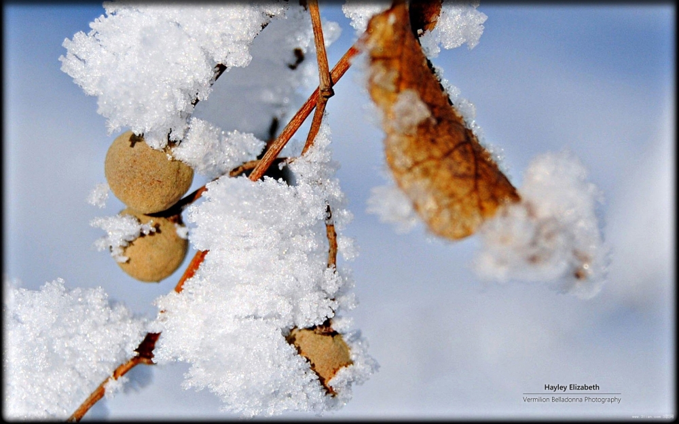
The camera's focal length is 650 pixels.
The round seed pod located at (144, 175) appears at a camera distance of 6.3 cm.
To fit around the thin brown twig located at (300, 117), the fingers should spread 0.1 cm.
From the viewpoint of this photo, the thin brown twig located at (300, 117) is 5.9 cm away.
